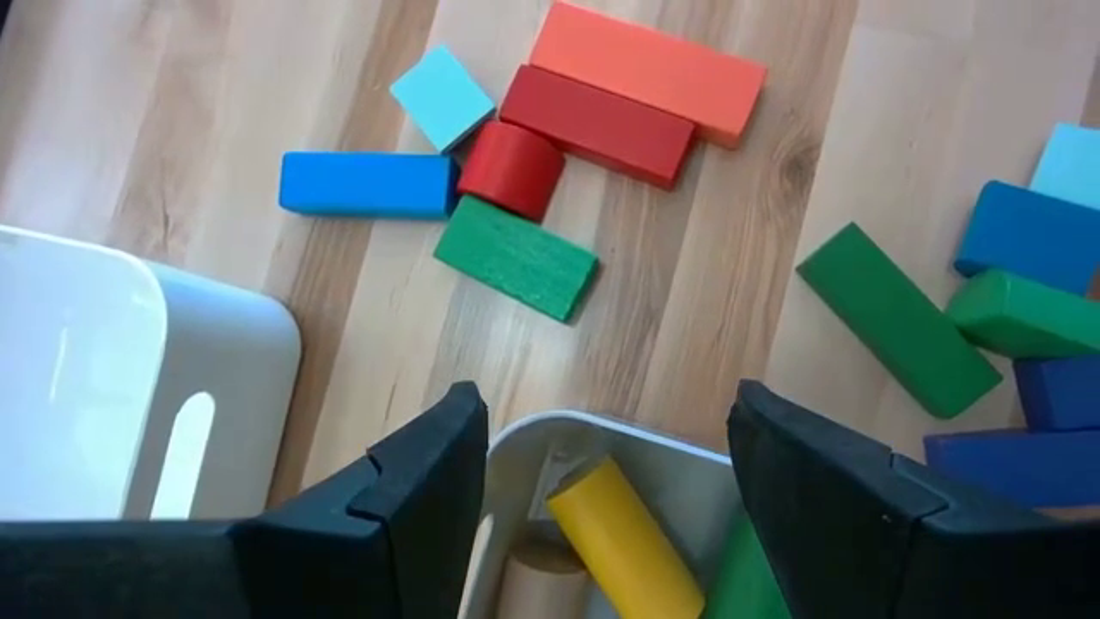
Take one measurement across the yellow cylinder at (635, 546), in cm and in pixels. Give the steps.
Physical span ≈ 2.9 cm
Edges: (592, 577), (661, 529)
Apparent span = √((661 − 592)² + (577 − 529)²) = 84 px
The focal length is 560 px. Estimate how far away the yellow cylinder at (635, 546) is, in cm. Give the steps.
Distance from the camera = focal length × physical span / apparent span = 560 × 2.9 / 84 = 19.3 cm
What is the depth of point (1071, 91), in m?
0.207
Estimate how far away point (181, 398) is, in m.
0.174
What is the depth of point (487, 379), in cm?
23.1
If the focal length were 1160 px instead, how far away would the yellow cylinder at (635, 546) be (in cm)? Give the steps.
Distance from the camera = focal length × physical span / apparent span = 1160 × 2.9 / 84 = 40.0 cm
